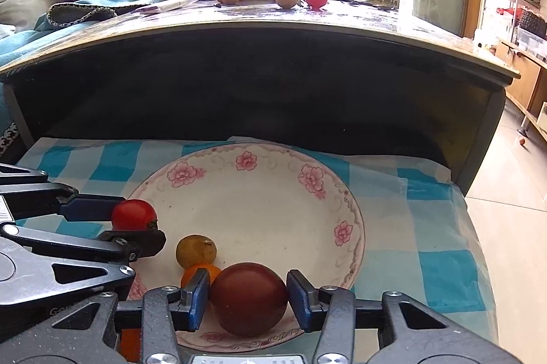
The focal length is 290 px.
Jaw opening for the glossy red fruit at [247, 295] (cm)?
3.4 centimetres
